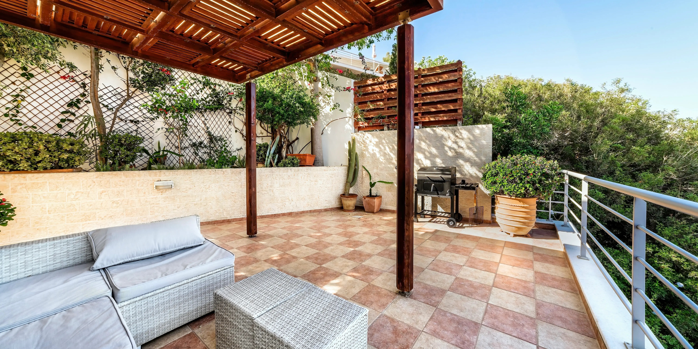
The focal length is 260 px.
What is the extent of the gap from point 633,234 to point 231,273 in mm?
2608

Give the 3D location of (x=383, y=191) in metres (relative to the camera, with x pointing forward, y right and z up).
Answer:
(5.95, 0.80, -0.38)

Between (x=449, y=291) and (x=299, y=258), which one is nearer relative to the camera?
(x=449, y=291)

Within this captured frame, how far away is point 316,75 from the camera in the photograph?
619 cm

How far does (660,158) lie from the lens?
24.0ft

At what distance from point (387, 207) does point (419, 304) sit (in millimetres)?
3792

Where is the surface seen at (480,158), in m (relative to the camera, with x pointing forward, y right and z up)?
(4.87, 2.46, 0.31)

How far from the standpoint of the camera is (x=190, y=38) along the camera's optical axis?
2674 millimetres

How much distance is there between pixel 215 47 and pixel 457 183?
175 inches

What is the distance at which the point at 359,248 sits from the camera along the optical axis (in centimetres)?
343

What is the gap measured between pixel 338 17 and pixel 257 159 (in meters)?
4.16

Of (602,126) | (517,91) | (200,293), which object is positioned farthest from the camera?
(602,126)

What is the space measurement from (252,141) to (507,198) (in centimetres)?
388

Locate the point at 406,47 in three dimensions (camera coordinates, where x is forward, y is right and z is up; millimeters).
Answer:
(2186, 486, 1068)

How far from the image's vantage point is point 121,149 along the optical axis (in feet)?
13.4

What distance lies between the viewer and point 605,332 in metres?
1.58

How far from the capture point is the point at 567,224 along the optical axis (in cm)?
396

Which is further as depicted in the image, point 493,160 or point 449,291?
point 493,160

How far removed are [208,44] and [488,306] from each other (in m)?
3.70

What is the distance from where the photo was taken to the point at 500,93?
10781 mm

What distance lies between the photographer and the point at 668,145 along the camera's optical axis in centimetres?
752

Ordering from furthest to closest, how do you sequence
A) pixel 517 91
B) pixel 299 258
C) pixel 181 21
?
pixel 517 91
pixel 299 258
pixel 181 21

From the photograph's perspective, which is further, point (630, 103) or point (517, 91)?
point (630, 103)
